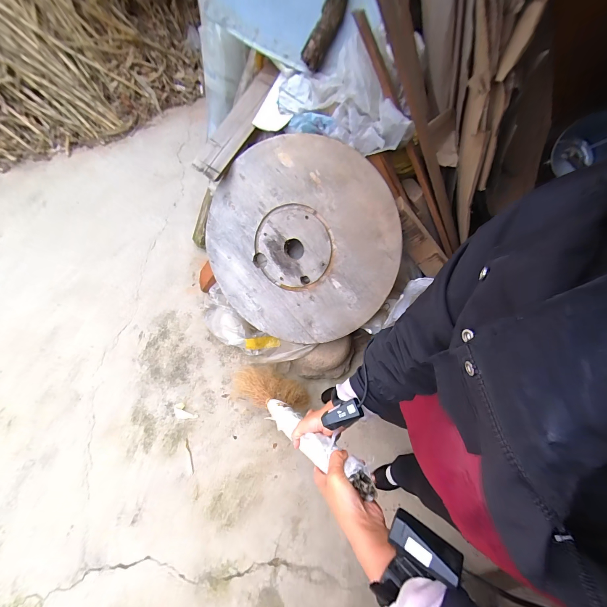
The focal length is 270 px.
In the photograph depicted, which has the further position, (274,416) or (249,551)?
(249,551)

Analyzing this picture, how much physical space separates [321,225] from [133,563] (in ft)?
4.743

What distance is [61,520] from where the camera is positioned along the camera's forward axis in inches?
42.60

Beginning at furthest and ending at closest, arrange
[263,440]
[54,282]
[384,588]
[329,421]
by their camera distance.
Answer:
[54,282], [263,440], [329,421], [384,588]

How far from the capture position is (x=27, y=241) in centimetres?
176.2

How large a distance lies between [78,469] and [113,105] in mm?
2477

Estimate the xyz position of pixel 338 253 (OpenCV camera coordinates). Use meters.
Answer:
(0.130, -0.187, 1.024)

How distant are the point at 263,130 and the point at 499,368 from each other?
1.164 metres

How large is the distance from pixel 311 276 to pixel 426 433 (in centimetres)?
66.4

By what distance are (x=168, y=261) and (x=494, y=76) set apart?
61.98 inches

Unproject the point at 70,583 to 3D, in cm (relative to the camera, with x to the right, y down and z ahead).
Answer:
(-85.4, 102.6, 99.9)

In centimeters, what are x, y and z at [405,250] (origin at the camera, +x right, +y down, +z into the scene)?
(39.6, -20.5, 105.8)

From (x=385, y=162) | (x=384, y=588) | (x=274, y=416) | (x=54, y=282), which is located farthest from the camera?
(x=54, y=282)

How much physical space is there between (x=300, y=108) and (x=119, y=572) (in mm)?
1814

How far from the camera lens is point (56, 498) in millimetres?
1107

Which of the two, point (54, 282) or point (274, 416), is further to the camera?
point (54, 282)

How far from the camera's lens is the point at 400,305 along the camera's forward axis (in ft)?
3.582

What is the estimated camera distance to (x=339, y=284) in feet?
3.434

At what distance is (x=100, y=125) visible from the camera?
2099 mm

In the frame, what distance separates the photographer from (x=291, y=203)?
3.337ft

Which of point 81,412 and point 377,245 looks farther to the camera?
point 81,412

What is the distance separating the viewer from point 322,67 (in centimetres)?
89.0

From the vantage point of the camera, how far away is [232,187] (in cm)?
107.3
